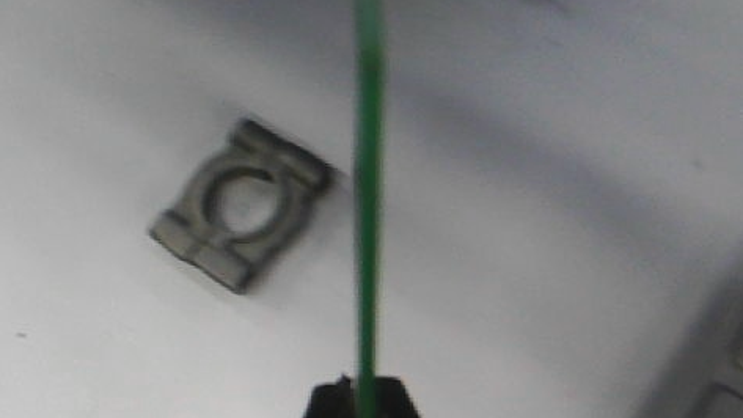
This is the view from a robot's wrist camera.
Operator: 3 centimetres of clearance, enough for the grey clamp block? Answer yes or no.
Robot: No
